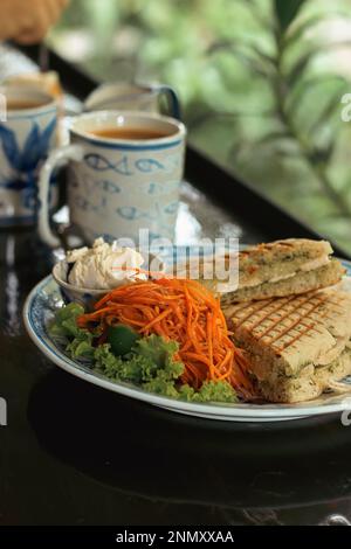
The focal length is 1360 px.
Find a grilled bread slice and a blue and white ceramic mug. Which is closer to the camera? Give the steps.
Grilled bread slice: pixel (283, 270), depth ≈ 82.1 cm
Blue and white ceramic mug: pixel (118, 175), depth ≈ 94.7 cm
Compare the depths: 82.1 < 94.7
Answer: grilled bread slice
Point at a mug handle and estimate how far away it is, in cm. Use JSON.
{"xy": [45, 186], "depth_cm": 97.3}
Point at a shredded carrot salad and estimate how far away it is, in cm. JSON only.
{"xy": [178, 325], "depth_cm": 77.2}
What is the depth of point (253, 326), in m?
0.779
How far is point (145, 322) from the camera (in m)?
0.769
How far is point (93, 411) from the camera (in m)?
0.768
